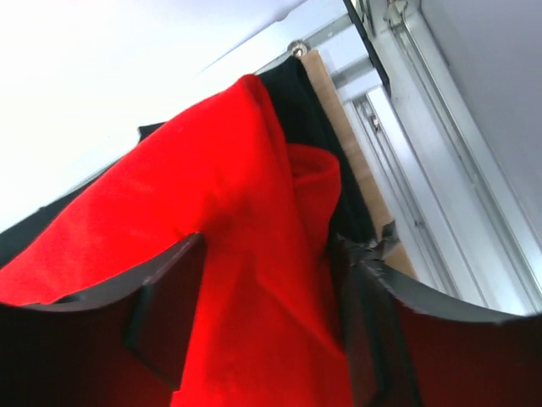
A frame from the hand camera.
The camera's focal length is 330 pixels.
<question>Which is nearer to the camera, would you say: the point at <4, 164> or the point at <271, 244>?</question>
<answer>The point at <271, 244></answer>
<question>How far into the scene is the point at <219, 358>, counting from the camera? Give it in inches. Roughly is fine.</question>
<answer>~5 inches</answer>
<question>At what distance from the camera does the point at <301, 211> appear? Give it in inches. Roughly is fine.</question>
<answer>~6 inches</answer>
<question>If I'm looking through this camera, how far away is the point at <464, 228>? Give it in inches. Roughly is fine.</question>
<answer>~7 inches</answer>
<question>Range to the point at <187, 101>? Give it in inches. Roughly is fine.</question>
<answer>~9 inches</answer>
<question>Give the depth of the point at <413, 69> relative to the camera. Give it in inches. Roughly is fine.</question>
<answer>~8 inches</answer>
